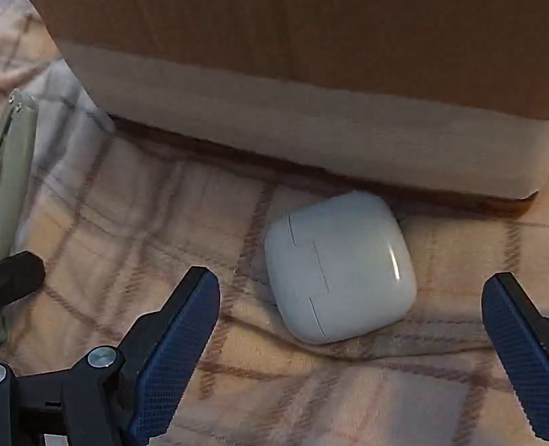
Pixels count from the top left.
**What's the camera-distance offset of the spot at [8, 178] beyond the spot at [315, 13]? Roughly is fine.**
The spot at [8, 178] sits 74mm further back.

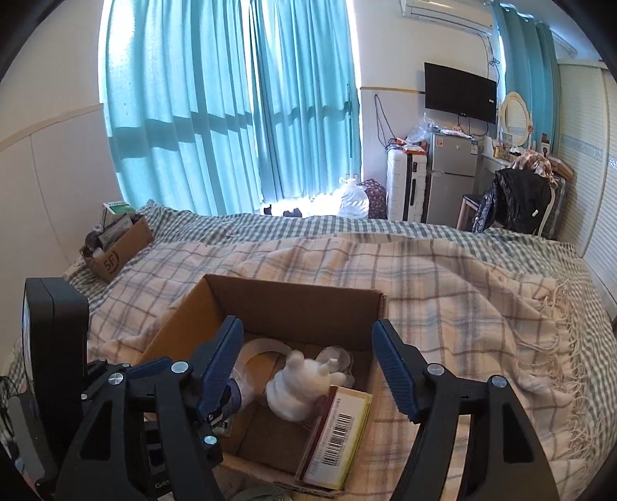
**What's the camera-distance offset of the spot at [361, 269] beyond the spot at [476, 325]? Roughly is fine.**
The spot at [361, 269] sits 138mm further back.

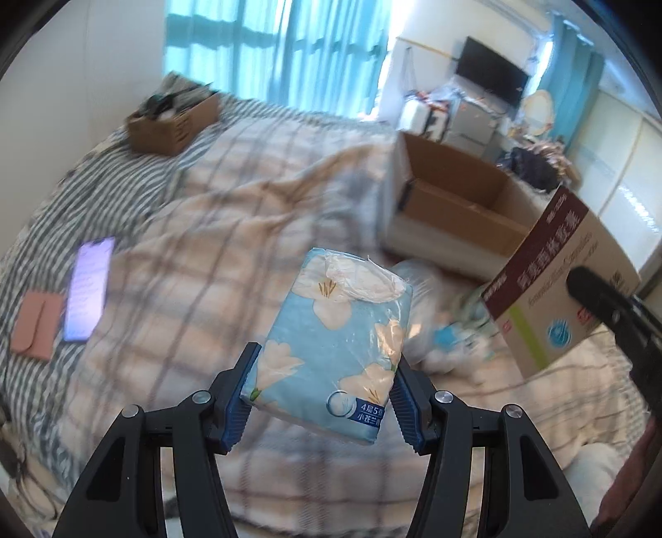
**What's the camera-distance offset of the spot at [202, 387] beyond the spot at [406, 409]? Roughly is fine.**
The spot at [202, 387] sits 95mm further back.

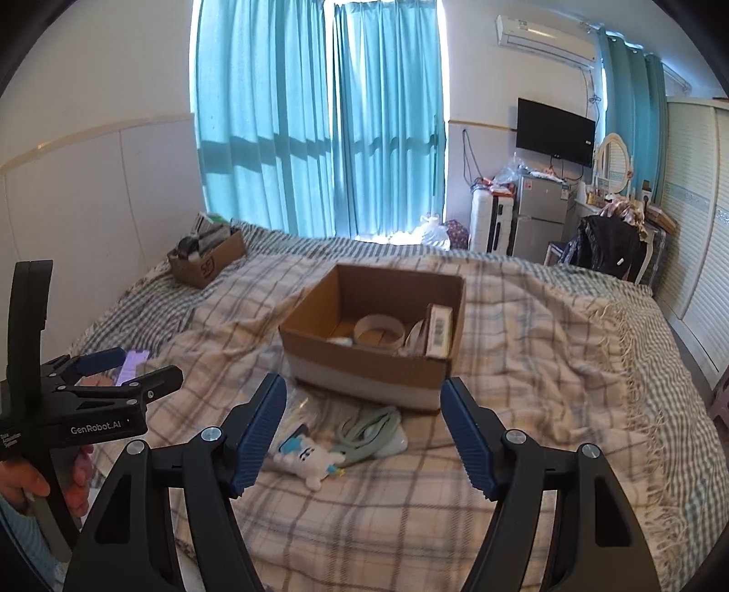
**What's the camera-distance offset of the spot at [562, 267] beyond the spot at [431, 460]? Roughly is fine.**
The spot at [562, 267] sits 346mm further back.

